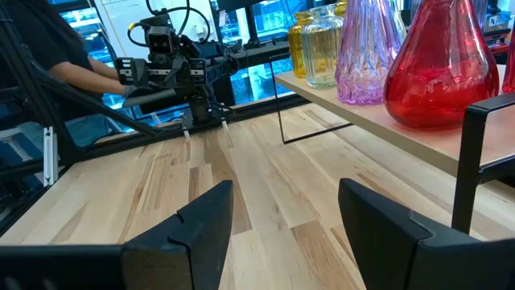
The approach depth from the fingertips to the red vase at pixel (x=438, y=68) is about 7.9 cm.
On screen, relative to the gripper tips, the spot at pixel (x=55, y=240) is lower.
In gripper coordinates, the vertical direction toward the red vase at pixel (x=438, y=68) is up.
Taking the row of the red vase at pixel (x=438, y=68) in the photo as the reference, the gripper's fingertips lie below it.
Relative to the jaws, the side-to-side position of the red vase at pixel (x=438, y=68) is 10.4 cm to the right.
